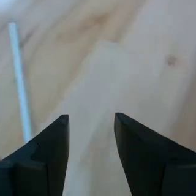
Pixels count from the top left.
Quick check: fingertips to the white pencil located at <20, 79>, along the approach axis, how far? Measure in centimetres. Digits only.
10.0
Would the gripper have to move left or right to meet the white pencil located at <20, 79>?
left
